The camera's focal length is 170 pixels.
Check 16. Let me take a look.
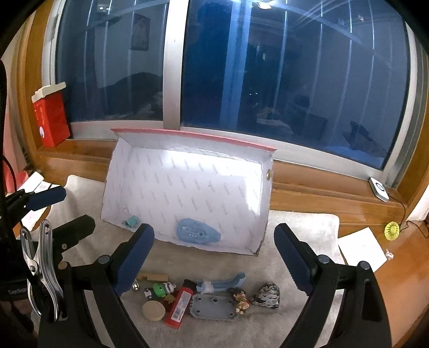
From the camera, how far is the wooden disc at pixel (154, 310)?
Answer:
Approximately 15.1 centimeters.
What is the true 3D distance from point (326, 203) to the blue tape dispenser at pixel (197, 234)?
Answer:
Approximately 27.5 centimeters.
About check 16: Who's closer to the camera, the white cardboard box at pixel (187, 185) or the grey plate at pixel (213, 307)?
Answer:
The grey plate.
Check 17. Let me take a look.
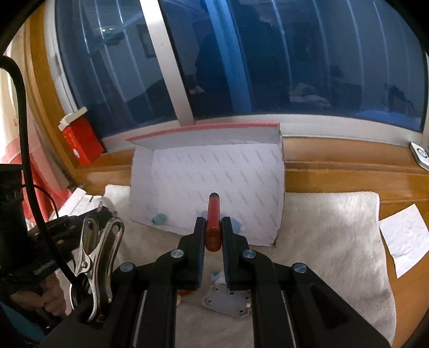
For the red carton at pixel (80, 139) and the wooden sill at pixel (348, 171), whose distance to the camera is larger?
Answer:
The red carton.
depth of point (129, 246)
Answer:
Approximately 28.4 centimeters.
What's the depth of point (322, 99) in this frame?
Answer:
Approximately 24.8 centimeters.
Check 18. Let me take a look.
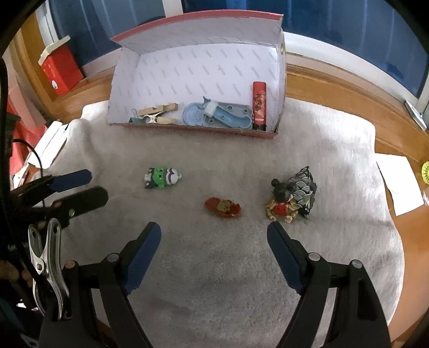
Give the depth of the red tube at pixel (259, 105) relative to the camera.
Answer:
Approximately 20.7 centimeters.
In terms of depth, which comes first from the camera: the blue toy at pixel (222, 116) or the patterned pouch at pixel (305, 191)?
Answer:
The patterned pouch.
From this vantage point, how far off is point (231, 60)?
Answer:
Approximately 21.0 centimeters.
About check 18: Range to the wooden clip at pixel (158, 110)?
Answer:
Approximately 24.3 centimeters.
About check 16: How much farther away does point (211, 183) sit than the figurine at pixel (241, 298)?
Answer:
Approximately 11.6 centimeters.
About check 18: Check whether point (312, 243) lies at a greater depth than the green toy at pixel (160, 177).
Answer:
No.
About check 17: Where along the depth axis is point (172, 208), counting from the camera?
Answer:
Approximately 31.2 centimeters.
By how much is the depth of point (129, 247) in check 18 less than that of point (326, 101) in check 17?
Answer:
16.7 centimeters.
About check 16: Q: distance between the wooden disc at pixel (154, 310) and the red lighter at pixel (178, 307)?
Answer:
Approximately 3.4 centimeters.
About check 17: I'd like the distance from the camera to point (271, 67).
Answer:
Approximately 24.8 centimeters.
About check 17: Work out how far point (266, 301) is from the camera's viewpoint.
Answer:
Approximately 4.8 centimeters.
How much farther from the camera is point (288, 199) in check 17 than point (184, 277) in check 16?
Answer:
5.3 centimeters.
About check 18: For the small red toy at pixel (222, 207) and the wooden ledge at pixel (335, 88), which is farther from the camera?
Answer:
The wooden ledge.
